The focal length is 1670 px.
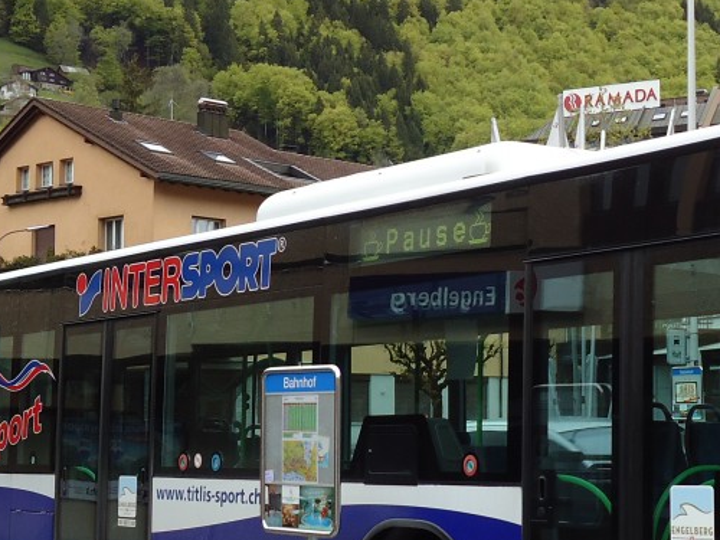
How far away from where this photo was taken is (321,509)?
8.13 meters

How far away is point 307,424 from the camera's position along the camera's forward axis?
8239 millimetres

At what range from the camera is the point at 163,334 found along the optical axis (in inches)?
467

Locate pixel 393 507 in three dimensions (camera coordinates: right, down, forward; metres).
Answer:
(0.19, 1.31, 9.17)

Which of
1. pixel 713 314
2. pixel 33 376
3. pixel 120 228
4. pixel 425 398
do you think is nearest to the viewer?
pixel 713 314

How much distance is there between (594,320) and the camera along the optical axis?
7.98m

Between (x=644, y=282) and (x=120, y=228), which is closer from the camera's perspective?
(x=644, y=282)

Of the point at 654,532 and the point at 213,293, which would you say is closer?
the point at 654,532

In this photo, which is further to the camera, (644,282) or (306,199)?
(306,199)

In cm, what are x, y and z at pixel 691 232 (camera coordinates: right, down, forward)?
(151, -17, 754)

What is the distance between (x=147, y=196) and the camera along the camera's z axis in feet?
198

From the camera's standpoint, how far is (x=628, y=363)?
7.72 metres

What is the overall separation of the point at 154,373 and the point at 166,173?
159ft

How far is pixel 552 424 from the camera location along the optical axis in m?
8.15

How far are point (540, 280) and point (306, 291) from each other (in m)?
2.28

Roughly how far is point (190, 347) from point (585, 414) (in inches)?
166

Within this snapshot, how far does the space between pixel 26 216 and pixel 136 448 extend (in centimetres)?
5493

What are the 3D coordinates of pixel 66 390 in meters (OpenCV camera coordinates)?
(-2.25, 0.94, 13.06)

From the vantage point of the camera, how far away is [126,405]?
12.2m

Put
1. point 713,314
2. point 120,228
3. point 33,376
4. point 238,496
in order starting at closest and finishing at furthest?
point 713,314 < point 238,496 < point 33,376 < point 120,228

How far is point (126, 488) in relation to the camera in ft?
39.8

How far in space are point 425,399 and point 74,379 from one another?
183 inches

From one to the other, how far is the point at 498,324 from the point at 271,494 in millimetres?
1439
